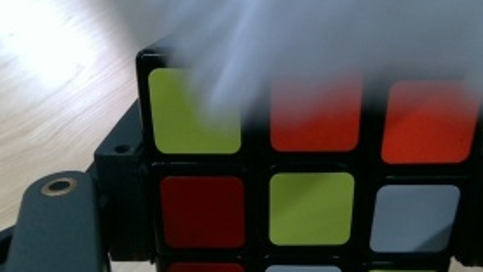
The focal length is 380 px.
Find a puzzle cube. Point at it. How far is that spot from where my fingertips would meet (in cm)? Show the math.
Where the fingertips would meet: pixel (284, 114), depth ≈ 11.2 cm
Puzzle cube: pixel (309, 194), depth ≈ 7.2 cm
Forward = object depth - fingertip depth = 7.2 - 11.2 = -4.0 cm
Right of the fingertips ≈ 0.1 cm
Down from the fingertips ≈ 1.5 cm
Distance = sqrt(forward^2 + right^2 + down^2) = sqrt((-4.0)^2 + 0.1^2 + 1.5^2) = 4.3 cm
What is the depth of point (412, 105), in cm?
6.6
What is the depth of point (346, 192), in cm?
7.2
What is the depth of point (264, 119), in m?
0.07
